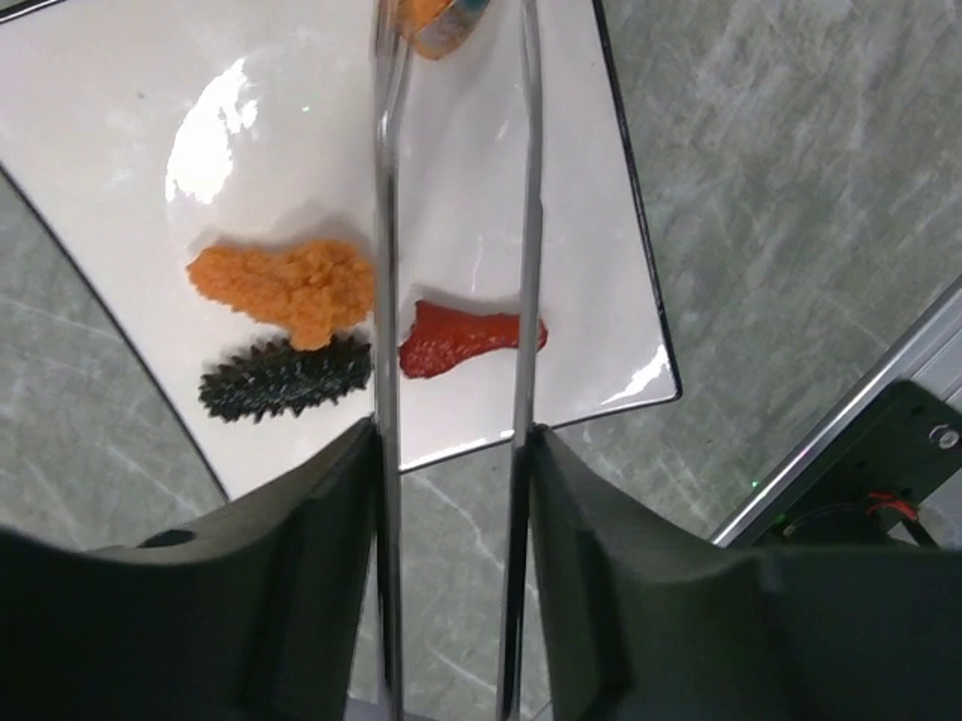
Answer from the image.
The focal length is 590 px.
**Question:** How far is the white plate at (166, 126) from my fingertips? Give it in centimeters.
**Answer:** About 15.8 cm.

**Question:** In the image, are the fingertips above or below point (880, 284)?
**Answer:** Below.

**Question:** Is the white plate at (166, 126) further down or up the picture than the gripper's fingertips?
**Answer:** Up.

